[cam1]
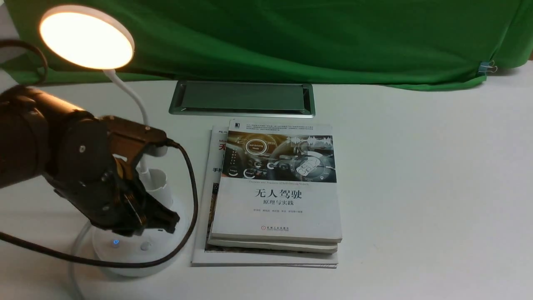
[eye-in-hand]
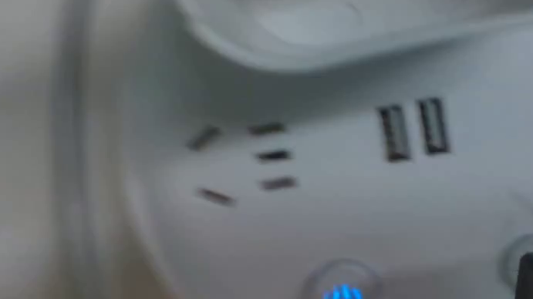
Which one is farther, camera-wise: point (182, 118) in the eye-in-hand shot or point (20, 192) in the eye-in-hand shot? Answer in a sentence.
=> Looking at point (182, 118) in the eye-in-hand shot and point (20, 192) in the eye-in-hand shot, the one further back is point (20, 192) in the eye-in-hand shot.
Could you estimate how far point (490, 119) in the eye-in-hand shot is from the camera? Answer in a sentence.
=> Point (490, 119) in the eye-in-hand shot has a depth from the camera of 0.149 m.
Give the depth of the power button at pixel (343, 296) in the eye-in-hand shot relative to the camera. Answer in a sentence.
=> The estimated depth of the power button at pixel (343, 296) in the eye-in-hand shot from the camera is 0.156 m.
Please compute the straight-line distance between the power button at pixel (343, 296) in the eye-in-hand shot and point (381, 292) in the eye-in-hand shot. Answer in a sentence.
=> Taking depth into account, the power button at pixel (343, 296) in the eye-in-hand shot and point (381, 292) in the eye-in-hand shot are 0.009 m apart.
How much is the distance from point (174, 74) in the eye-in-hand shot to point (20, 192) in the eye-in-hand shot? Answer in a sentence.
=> Between point (174, 74) in the eye-in-hand shot and point (20, 192) in the eye-in-hand shot, the distance is 0.064 m.
